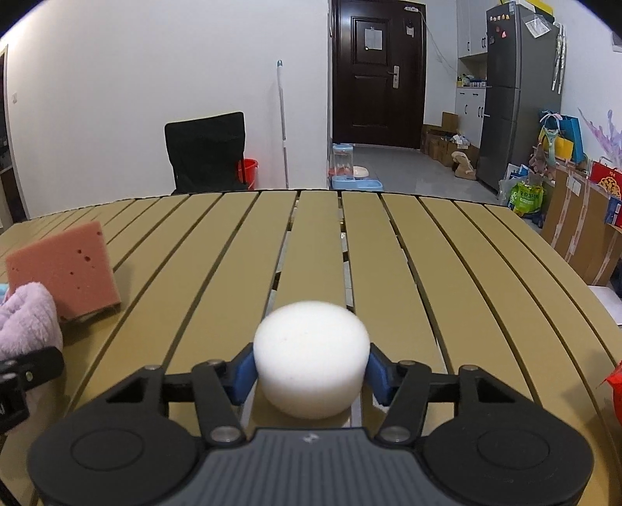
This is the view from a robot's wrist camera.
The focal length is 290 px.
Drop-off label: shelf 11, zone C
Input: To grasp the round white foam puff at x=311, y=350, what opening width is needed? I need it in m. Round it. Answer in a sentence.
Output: The span of the round white foam puff at x=311, y=350 from edge to edge is 0.05 m.
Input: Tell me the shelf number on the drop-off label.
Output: The drop-off label says shelf 11.
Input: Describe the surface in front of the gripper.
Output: It is a tan tabletop made of slats with narrow gaps between them.
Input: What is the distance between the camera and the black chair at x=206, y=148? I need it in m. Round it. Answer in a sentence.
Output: The range from the camera to the black chair at x=206, y=148 is 1.03 m.
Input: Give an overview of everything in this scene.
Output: A black gripper holds a rounded white object over a slatted tan table, with a pink sponge and a fluffy pale lilac item to the left. Behind the table are a black chair, a red bucket and a pole against a white wall. Farther back are a dark door, a dark refrigerator, cardboard boxes and assorted bags.
